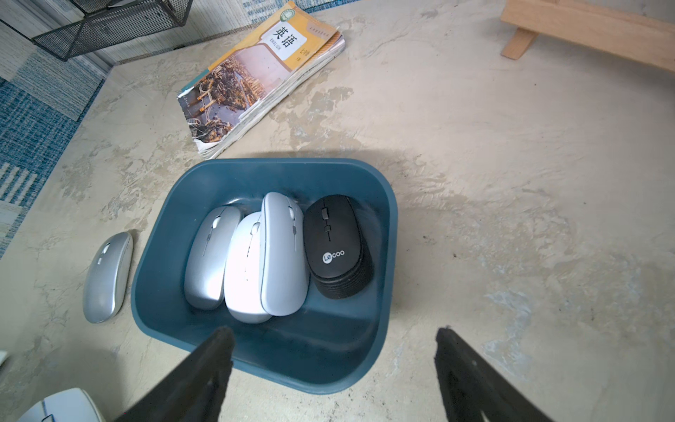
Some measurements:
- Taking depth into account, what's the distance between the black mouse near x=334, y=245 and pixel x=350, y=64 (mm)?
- That's roughly 264 mm.
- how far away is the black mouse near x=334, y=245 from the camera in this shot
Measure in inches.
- I'd estimate 8.6 in.
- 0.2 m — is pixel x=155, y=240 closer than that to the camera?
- no
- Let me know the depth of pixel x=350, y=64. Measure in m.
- It's roughly 0.347 m from the lens.
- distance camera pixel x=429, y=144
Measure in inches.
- Maybe 10.4 in.
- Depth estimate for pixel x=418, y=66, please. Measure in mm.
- I'd estimate 308 mm.
